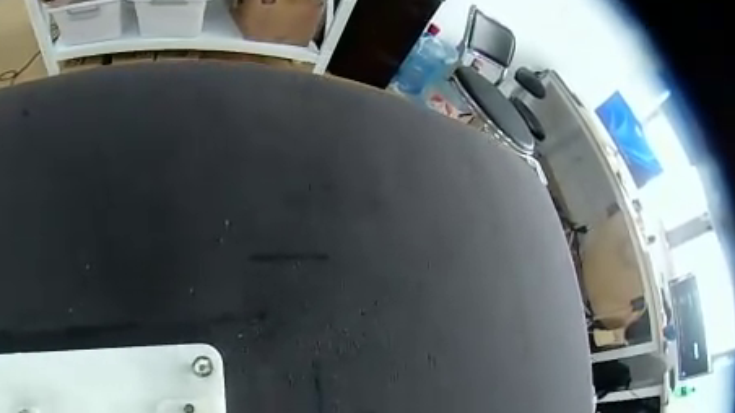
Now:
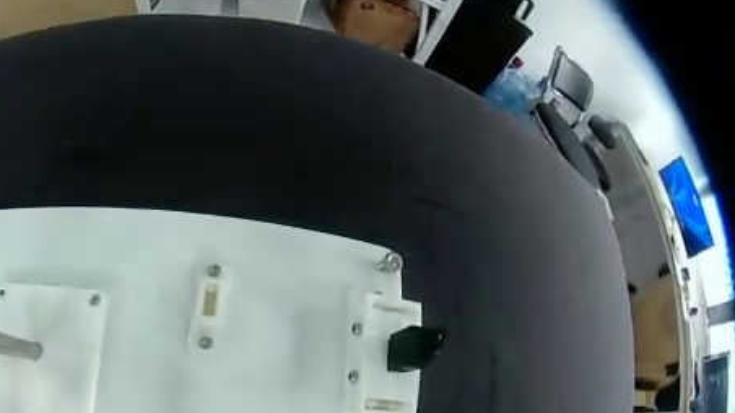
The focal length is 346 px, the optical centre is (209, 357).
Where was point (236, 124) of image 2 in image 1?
[45, 227]
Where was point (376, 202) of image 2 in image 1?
[199, 282]
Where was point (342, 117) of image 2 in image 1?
[163, 179]
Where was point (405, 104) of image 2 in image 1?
[252, 131]
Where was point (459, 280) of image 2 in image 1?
[316, 347]
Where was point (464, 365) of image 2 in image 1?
out of view
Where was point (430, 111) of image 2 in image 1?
[287, 129]
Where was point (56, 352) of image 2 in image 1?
out of view
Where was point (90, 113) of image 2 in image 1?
out of view
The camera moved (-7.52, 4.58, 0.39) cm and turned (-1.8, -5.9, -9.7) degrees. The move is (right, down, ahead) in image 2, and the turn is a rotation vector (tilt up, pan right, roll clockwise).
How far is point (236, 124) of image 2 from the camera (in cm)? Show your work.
Same point in image 1: (45, 227)
Lens distortion: too large to triangulate
Depth ≈ 16.7 cm
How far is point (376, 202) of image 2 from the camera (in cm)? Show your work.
Same point in image 1: (199, 282)
Lens distortion: too large to triangulate
Depth ≈ 16.4 cm
